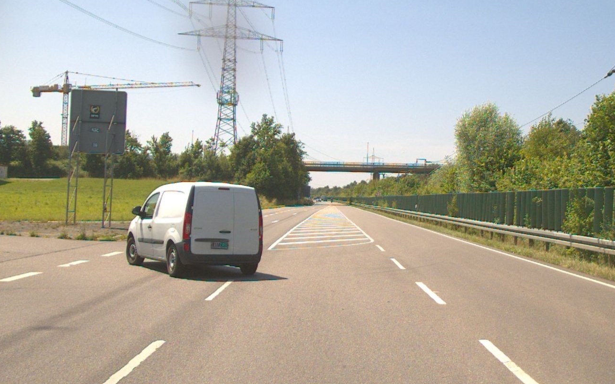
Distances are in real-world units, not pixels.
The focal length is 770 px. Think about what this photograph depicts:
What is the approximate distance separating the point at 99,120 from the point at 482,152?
23439mm

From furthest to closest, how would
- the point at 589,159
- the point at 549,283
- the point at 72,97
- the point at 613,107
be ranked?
the point at 72,97
the point at 589,159
the point at 613,107
the point at 549,283

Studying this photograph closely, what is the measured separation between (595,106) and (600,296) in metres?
15.0

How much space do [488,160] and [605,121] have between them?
805 inches

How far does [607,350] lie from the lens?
25.5 feet

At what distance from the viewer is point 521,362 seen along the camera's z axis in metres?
7.28

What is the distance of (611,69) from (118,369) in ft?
126

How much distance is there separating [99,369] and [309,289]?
21.7 feet

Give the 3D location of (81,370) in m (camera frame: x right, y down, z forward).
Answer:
(-1.97, 1.49, 6.88)

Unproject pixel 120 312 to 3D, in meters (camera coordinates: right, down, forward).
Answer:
(-2.51, 1.54, 10.52)

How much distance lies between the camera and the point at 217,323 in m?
9.48

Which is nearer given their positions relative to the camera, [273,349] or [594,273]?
[273,349]

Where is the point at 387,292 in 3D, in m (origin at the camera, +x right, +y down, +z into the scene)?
(1.33, 1.61, 12.78)

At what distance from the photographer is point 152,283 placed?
45.2ft

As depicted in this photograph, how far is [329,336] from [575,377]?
292cm

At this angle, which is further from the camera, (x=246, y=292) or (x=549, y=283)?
(x=549, y=283)

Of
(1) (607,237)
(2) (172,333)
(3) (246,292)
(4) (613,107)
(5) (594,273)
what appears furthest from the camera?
(4) (613,107)

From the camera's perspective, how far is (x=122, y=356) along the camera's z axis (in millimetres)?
7552

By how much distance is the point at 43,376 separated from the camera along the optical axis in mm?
6710

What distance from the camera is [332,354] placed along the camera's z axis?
7.58 metres

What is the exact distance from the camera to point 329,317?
10.00 meters

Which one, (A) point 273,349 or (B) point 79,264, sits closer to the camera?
(A) point 273,349

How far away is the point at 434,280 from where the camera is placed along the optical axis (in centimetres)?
1460
